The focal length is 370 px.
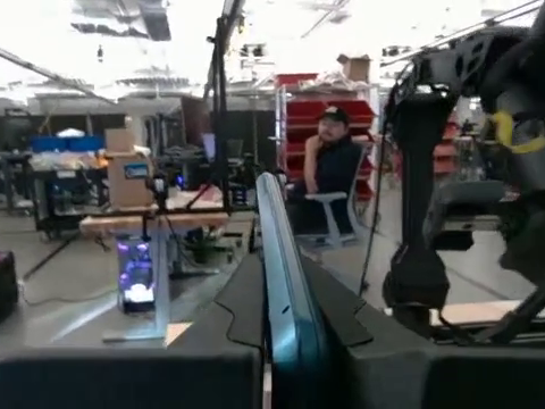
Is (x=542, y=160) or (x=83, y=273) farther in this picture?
(x=83, y=273)

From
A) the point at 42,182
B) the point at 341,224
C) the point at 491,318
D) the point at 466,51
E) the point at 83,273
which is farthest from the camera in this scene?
the point at 42,182

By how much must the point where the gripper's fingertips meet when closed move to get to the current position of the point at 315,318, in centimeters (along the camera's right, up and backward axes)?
(0.7, -0.1, 4.1)

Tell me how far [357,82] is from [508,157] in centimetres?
457.2

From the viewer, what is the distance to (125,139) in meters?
3.65

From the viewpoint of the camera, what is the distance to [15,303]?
2.36 m

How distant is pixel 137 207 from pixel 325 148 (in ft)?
4.03

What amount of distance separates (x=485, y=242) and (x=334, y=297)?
4314 millimetres

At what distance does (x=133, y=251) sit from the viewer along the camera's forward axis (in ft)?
7.87

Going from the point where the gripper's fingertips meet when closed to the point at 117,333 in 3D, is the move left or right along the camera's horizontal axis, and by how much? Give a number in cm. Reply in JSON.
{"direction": "left", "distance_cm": 92.0}

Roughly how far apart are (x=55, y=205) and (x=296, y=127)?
107.49 inches

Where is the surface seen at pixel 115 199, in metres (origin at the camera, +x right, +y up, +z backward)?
(-0.960, 0.031, -2.167)

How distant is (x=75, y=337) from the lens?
2.04 meters

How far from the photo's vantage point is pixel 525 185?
0.25 m

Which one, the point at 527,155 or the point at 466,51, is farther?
the point at 466,51

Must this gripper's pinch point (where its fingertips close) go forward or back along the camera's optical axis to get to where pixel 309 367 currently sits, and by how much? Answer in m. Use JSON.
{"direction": "back", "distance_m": 0.049}

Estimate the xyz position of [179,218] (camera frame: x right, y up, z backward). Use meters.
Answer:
(-0.484, -0.074, -1.881)

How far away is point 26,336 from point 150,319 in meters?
0.72

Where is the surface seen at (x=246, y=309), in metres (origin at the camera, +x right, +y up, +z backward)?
(-0.005, -0.020, -0.070)

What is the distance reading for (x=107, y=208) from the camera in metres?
2.10

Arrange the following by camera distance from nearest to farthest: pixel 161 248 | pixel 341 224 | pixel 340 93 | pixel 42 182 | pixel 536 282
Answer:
pixel 536 282
pixel 161 248
pixel 341 224
pixel 42 182
pixel 340 93

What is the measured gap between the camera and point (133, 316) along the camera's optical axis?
2299mm

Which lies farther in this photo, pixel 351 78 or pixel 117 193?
pixel 351 78

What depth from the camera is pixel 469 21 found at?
183.68 inches

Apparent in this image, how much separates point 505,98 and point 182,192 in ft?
7.30

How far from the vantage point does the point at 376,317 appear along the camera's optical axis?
69 mm

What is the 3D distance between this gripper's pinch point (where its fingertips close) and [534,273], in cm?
20.0
